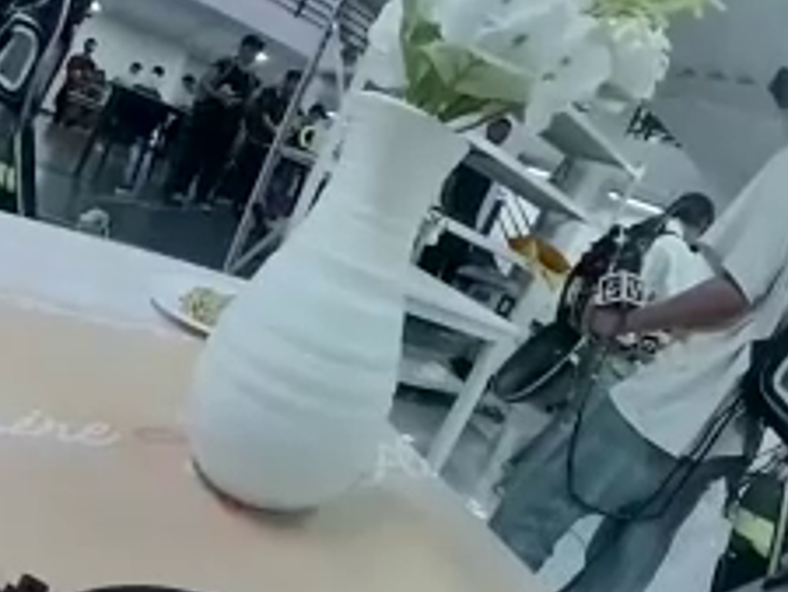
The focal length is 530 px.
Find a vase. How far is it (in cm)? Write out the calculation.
Pixel: (285, 418)
Endpoints: (263, 506), (374, 93)
Size in pixels = sqrt((374 - 263)**2 + (506 - 93)**2) = 428 px
Real size ~ 19.9 cm
Distance from the camera = focal length * real size / size in pixels = 530 * 19.9 / 428 = 24.6 cm
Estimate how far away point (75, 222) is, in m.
2.42
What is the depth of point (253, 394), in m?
0.23
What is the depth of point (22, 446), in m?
0.21
